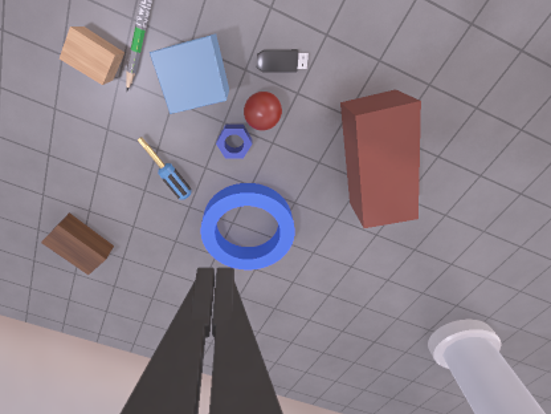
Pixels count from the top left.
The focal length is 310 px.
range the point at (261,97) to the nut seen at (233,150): 2.7 inches
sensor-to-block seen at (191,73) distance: 9.7 inches
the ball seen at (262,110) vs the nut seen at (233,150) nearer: the ball
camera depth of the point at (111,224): 14.7 inches
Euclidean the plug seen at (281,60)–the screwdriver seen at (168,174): 6.3 inches
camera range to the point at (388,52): 11.8 inches
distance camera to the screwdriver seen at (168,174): 12.8 inches
